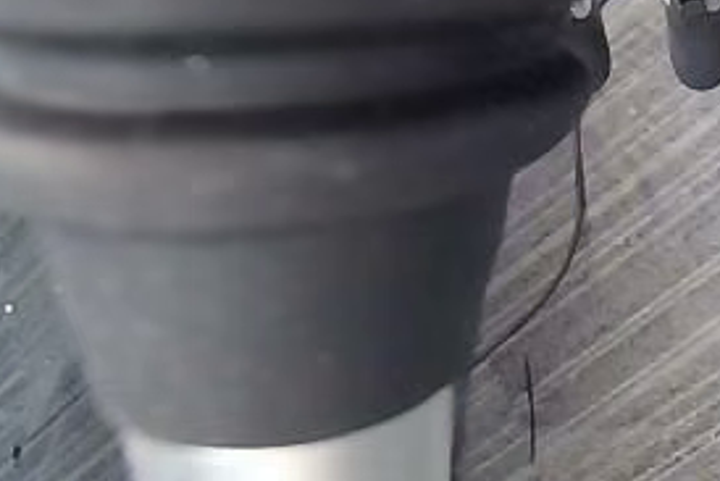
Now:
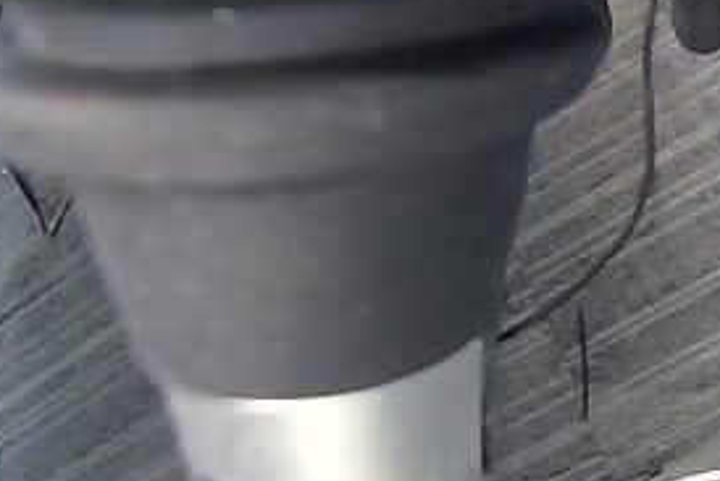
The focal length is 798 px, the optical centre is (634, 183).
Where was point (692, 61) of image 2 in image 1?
[612, 125]
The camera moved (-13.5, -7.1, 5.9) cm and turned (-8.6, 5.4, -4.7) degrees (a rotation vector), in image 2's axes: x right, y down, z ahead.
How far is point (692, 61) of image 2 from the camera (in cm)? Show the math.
Match in image 1: (612, 125)
Lens distortion: small
Without the rotation = (612, 125) rotated by (8.6, -5.4, 4.7) degrees = (545, -3)
Disparity in x = 545 - 692 = -147 px
Pixels from centre = 545 - 634 = -89 px
Depth = (focal length * move right - pixels from centre * move ahead) / disparity = (798 * (-13.5) - (-89) * 5.9) / (-147) = (-10773 - (-525.1)) / (-147) = -10247.9 / (-147) = 69.7 cm
